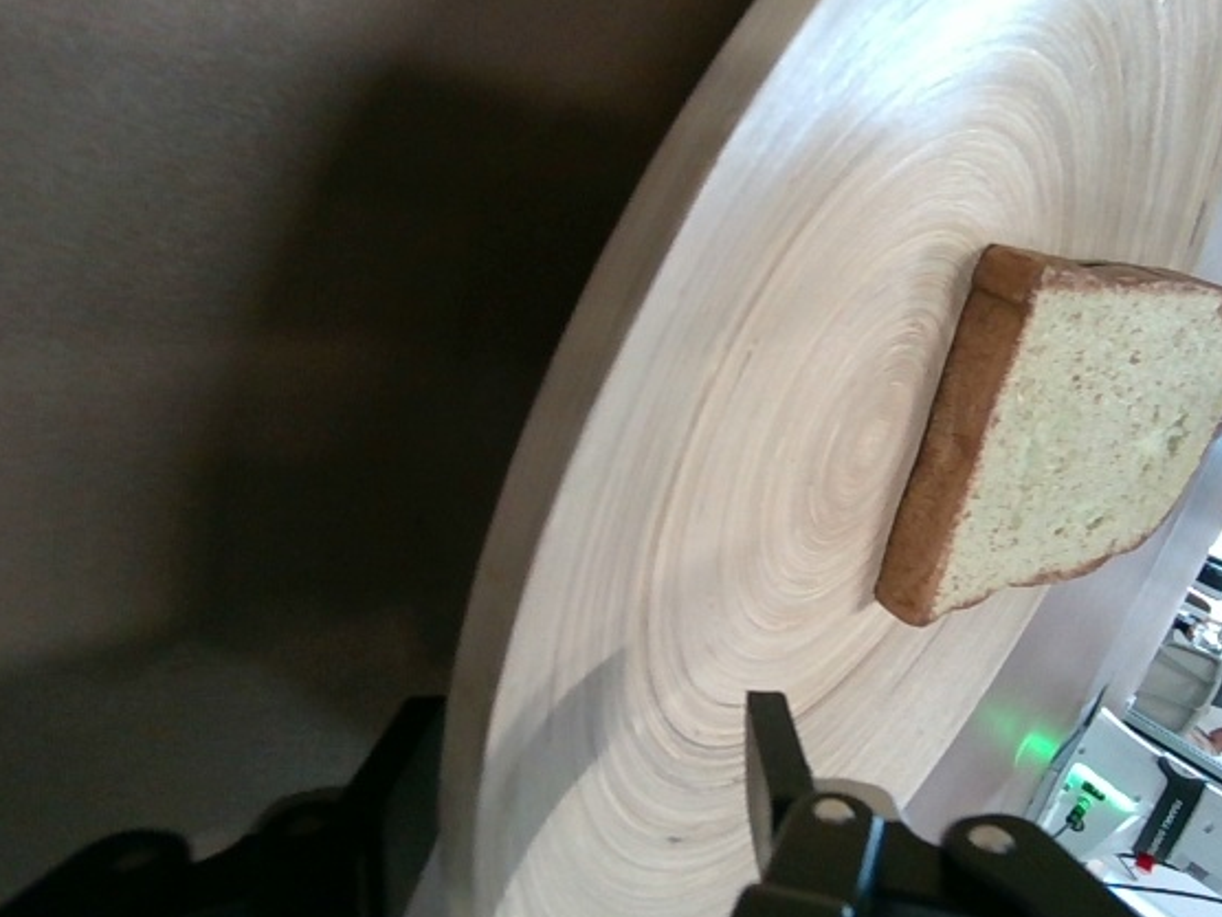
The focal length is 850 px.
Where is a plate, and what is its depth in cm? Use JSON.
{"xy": [823, 317], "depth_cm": 17.8}
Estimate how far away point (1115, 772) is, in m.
1.052
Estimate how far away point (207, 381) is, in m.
0.108
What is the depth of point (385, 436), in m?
0.131
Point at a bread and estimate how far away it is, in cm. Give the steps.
Pixel: (1075, 438)
Endpoints: (1023, 585), (1127, 265)
Span in the image = sqrt((1127 - 1023)^2 + (585 - 265)^2) = 336 px
Actual span: about 10.8 cm
Depth = focal length * actual span / span in the image = 850 * 10.8 / 336 = 27.3 cm
